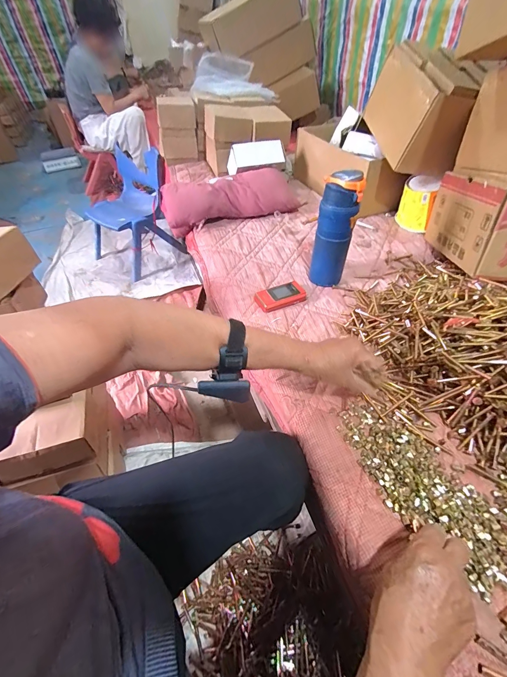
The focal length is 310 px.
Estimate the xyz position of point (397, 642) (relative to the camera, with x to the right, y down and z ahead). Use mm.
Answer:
(118, 248, 251)

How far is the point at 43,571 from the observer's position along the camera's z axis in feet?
0.82

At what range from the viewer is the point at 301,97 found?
1.43 meters

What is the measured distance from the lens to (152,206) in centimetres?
139.6

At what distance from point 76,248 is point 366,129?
55.01 inches

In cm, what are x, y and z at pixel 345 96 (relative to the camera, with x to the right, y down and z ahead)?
(42.5, -111.5, 141.6)

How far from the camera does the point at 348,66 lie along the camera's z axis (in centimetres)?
137.2

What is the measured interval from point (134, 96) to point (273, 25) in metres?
0.91

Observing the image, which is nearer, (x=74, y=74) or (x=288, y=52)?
(x=288, y=52)

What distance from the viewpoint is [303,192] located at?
103.3 centimetres

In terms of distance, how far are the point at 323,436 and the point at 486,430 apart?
0.23 meters

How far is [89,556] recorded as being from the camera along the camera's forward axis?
0.961 ft

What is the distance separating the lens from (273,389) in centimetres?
52.0

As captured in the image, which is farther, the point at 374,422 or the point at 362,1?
the point at 362,1

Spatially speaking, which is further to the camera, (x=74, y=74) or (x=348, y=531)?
(x=74, y=74)

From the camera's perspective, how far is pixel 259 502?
0.38 m

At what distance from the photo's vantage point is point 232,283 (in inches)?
27.50

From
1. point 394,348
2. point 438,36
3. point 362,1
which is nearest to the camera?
point 394,348

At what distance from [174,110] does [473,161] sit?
945mm

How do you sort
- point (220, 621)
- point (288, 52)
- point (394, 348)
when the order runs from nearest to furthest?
point (394, 348) < point (220, 621) < point (288, 52)

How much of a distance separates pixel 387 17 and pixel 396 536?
163.4 centimetres

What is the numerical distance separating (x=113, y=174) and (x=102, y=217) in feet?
3.12

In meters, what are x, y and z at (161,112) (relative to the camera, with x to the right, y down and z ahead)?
(-0.321, -0.786, 1.071)
